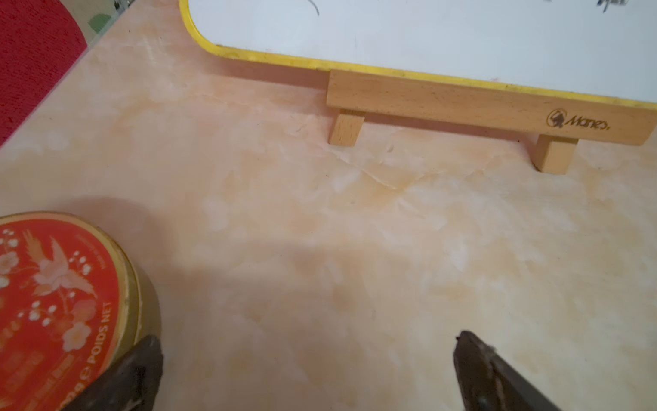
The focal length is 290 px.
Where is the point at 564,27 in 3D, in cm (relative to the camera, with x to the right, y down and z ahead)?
(13.6, -9.7, 17.3)

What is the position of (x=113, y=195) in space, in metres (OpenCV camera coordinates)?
(-0.136, -0.006, 0.170)

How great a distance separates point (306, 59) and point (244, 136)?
7.0 centimetres

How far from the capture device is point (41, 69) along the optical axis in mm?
253

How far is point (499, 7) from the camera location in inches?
6.57

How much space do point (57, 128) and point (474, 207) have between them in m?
0.298

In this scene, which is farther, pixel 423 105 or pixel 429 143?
pixel 429 143

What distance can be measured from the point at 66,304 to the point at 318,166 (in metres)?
0.149

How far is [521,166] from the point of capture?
23.0cm

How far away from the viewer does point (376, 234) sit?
0.606ft

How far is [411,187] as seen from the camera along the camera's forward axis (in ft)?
0.676

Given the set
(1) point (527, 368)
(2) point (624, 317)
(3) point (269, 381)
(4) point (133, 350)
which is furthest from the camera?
(2) point (624, 317)

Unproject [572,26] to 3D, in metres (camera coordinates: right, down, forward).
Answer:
(0.140, -0.097, 0.173)

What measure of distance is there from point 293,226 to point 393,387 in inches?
3.60

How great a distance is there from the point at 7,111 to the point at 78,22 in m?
0.129

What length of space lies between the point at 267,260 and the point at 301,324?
0.037 m

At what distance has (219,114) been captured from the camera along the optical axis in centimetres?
21.6

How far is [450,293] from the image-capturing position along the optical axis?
6.80 inches

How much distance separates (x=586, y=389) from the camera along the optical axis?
15.9 cm

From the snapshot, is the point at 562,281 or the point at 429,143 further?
the point at 429,143

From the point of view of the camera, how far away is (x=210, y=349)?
0.140 m

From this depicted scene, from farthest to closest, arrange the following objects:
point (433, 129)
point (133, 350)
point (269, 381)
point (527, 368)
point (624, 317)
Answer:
point (433, 129), point (624, 317), point (527, 368), point (269, 381), point (133, 350)

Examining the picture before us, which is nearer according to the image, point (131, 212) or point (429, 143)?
point (131, 212)
